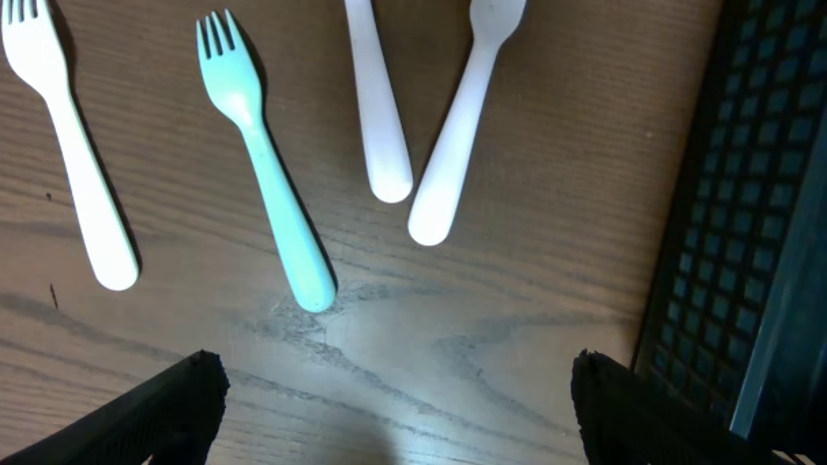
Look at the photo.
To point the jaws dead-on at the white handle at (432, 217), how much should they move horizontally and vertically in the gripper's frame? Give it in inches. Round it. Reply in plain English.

To line the gripper up with the white handle at (432, 217) in its own frame, it should move 1 inch to the right and 1 inch down.

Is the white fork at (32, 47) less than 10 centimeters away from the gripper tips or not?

nope

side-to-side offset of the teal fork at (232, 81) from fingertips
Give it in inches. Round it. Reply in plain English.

The horizontal offset in the image from the tool tip to the teal fork at (232, 81) is 3 inches to the left.

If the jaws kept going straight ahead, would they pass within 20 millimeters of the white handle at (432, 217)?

nope

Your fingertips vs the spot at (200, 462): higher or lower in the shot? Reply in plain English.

In the shot, the fingertips appear higher than the spot at (200, 462).

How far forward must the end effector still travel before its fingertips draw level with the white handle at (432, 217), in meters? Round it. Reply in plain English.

Along where the gripper points, the separation between its tips and the white handle at (432, 217) is 0.14 meters.

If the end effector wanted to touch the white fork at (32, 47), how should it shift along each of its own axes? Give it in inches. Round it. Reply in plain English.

Measured from the fingertips in the gripper's own frame, the white fork at (32, 47) lies 7 inches to the left, 2 inches up and 6 inches forward.

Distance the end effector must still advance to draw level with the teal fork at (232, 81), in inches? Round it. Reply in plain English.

The axial distance from the jaws to the teal fork at (232, 81) is 6 inches.

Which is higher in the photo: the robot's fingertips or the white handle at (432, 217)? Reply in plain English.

The white handle at (432, 217) is higher in the photo.

